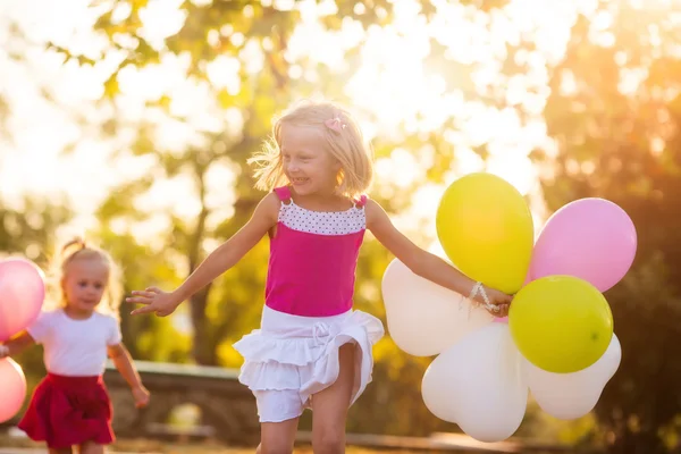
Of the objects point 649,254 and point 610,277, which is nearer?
point 610,277

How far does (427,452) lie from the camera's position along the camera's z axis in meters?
10.6

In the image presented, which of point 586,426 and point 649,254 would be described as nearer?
point 649,254

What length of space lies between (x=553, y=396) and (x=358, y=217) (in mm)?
1082

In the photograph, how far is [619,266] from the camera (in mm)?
4031

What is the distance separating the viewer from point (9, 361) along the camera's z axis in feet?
15.8

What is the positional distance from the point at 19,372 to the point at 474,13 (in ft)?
13.4

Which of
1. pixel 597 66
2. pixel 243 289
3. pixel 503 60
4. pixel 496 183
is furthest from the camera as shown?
pixel 243 289

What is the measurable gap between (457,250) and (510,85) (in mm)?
3755

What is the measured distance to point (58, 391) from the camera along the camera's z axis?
487cm

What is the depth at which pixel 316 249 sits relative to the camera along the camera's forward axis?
4.00 metres

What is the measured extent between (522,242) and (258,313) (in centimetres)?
1902

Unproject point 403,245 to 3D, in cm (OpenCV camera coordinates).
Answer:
(27, 8, 409)

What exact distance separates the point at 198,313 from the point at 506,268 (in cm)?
1549

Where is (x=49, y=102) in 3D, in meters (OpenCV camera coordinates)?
(-5.79, -2.47, 19.31)

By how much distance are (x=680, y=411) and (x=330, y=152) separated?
7.09 m

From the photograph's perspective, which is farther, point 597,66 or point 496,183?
point 597,66

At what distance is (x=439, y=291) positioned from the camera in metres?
4.11

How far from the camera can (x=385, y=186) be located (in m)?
17.8

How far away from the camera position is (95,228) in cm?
2820

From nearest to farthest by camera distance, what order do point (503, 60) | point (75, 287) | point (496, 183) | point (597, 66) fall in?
point (496, 183) → point (75, 287) → point (503, 60) → point (597, 66)

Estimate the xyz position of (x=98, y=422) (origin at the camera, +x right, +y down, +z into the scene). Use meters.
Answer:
(-1.22, 0.98, 4.88)

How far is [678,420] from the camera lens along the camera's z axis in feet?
32.6
